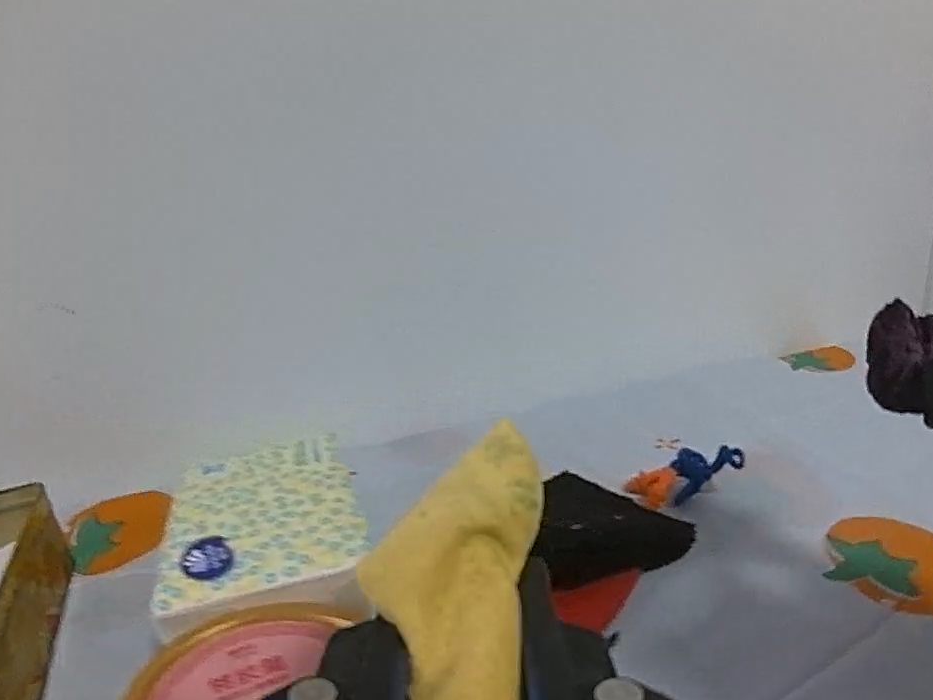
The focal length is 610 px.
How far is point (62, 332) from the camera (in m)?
0.325
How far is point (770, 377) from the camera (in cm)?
48.0
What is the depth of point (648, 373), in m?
0.484
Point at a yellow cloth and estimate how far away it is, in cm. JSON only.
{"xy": [442, 573], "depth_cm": 10.4}
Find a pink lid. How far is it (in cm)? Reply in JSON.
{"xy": [242, 664], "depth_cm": 17.0}
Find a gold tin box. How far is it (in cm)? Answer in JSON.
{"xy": [9, 650], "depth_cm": 19.2}
